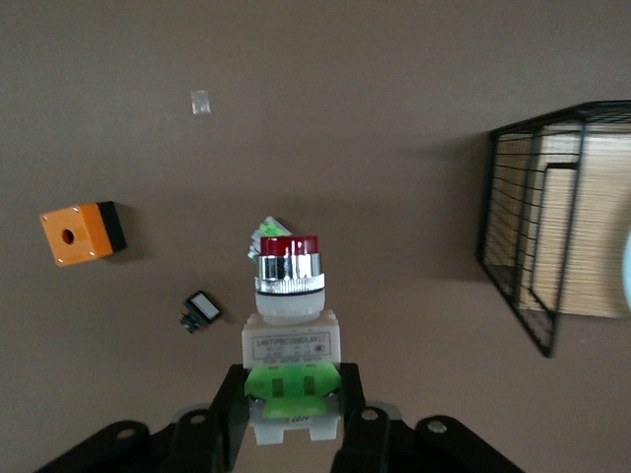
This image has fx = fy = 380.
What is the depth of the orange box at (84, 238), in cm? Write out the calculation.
True size ≈ 7.5 cm
Opposite edges: (77, 206), (89, 259)
Size in the image = √((89 - 77)² + (259 - 206)²) = 54 px
Depth = focal length · true size / size in the image = 380 · 7.5 / 54 = 52.8 cm
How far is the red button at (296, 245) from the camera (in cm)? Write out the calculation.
True size ≈ 2.2 cm
Opposite edges: (261, 246), (318, 245)
Size in the image = √((318 - 261)² + (246 - 245)²) = 57 px
Depth = focal length · true size / size in the image = 380 · 2.2 / 57 = 14.7 cm
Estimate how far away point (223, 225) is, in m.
0.55
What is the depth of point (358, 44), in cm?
45.7
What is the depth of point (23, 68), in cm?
56.2
